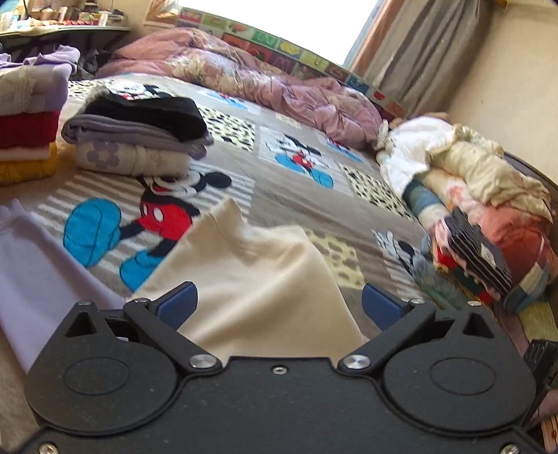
The cartoon-print bedspread seen at (279, 196) is at a depth of 54.0cm.
The 3D distance between the cartoon-print bedspread seen at (279, 196) and the point at (261, 316) comes to 32.0cm.
Seen from the camera, the point at (177, 140) lies at a depth of 40.7cm.
Relative to the camera, the cream garment seen at (244, 279) sits at a depth of 30.9cm.
The distance from the camera to the point at (363, 205) is 73.7cm.
In this image, the depth of the point at (284, 246) is roughly 34.4cm.
The z-distance from the camera to the point at (414, 331) is 6.7cm.
